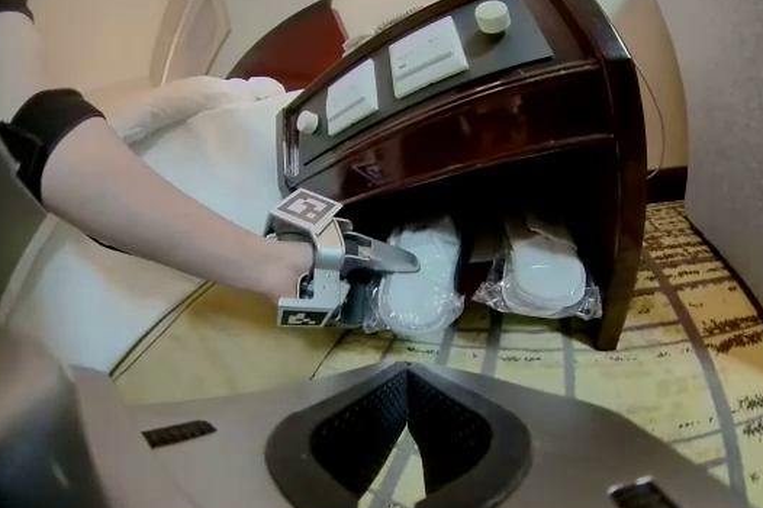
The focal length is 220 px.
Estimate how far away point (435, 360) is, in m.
0.370
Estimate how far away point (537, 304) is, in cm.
21.5
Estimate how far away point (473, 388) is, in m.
0.073
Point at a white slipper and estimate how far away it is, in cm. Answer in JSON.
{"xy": [419, 304], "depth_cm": 25.9}
